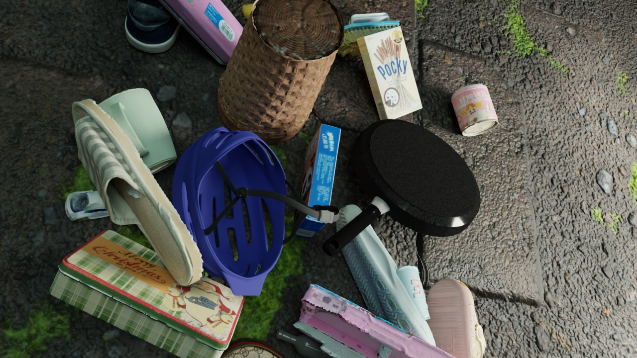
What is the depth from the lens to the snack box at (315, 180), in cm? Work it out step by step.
Opposite edges: (325, 124), (309, 237)
Actual size across the view ~ 17.0 cm
Size in the image = sqrt((325 - 309)**2 + (237 - 124)**2) = 114 px
Focal length ~ 460 px
Distance = focal length * actual size / size in the image = 460 * 17.0 / 114 = 68.6 cm
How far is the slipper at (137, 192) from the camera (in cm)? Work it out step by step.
Opposite edges: (72, 104), (189, 285)
Actual size across the view ~ 26.1 cm
Size in the image = sqrt((189 - 72)**2 + (285 - 104)**2) = 216 px
Distance = focal length * actual size / size in the image = 460 * 26.1 / 216 = 55.6 cm
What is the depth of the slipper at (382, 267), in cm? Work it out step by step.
Opposite edges: (344, 206), (433, 345)
Actual size across the view ~ 23.7 cm
Size in the image = sqrt((433 - 344)**2 + (345 - 206)**2) = 165 px
Distance = focal length * actual size / size in the image = 460 * 23.7 / 165 = 66.1 cm
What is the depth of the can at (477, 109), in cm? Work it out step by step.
Opposite edges: (466, 85), (482, 133)
Actual size across the view ~ 9.3 cm
Size in the image = sqrt((482 - 466)**2 + (133 - 85)**2) = 51 px
Distance = focal length * actual size / size in the image = 460 * 9.3 / 51 = 83.9 cm
